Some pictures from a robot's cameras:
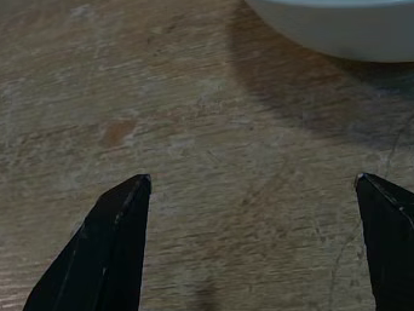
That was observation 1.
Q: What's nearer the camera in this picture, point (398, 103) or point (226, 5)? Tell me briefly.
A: Point (398, 103), I think.
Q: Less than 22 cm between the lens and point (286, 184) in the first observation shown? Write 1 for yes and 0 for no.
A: 1
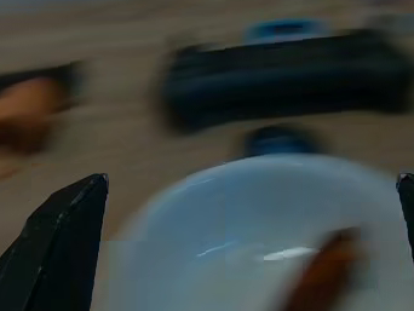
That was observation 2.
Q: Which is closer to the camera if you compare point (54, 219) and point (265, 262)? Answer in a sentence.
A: The closer one is point (54, 219).
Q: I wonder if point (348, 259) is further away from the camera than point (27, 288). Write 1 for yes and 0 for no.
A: 1
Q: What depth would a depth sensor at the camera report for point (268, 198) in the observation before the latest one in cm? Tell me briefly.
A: Around 14.8 cm.
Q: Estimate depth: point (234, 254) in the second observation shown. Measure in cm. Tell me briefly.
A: 26.0 cm, roughly.
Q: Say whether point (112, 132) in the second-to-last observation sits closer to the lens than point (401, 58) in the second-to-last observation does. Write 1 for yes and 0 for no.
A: 0
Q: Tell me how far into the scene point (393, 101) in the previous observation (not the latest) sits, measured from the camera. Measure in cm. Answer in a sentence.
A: The camera is 15.3 cm from point (393, 101) in the previous observation (not the latest).
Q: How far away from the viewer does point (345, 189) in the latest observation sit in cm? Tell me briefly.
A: Approximately 24.9 cm.
